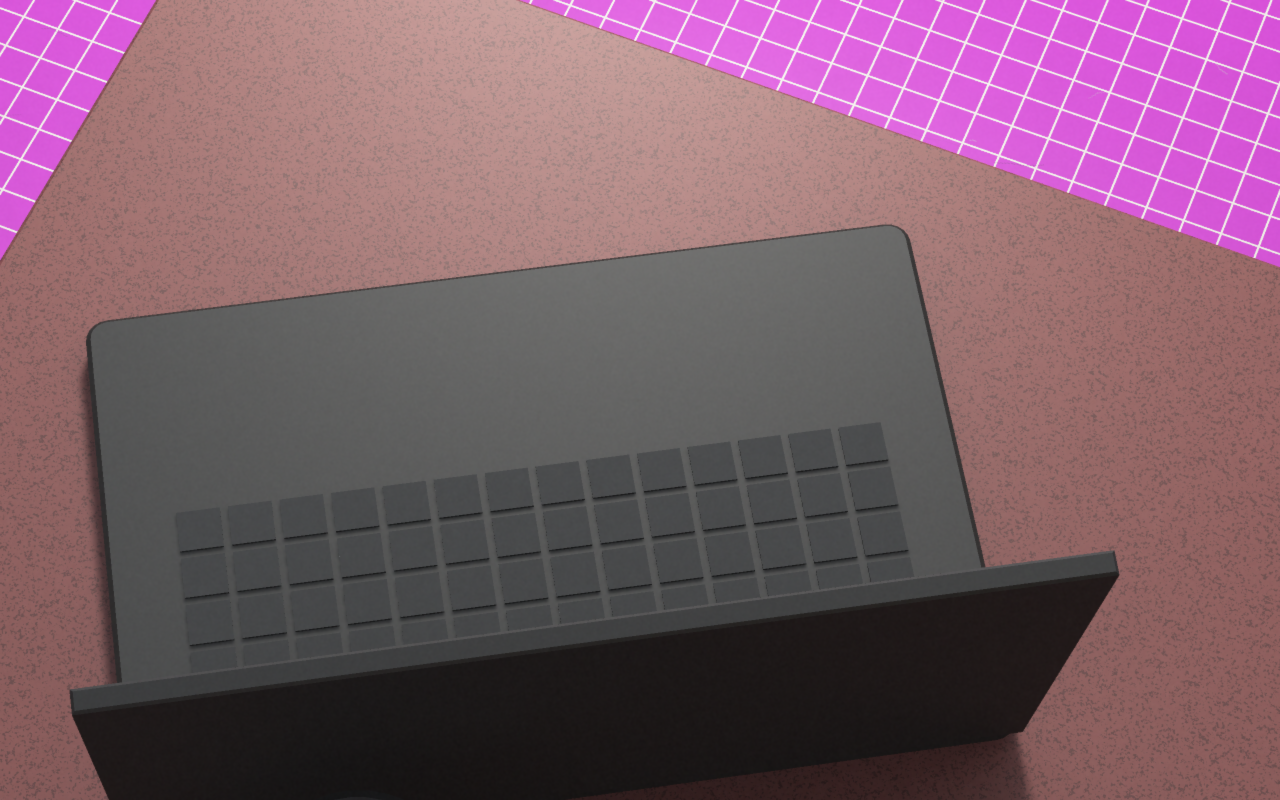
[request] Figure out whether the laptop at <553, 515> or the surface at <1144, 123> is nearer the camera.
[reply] The laptop at <553, 515>
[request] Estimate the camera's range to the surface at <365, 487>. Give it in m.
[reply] 1.27 meters
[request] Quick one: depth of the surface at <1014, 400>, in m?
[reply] 1.30 meters
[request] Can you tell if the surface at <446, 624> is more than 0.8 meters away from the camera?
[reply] Yes
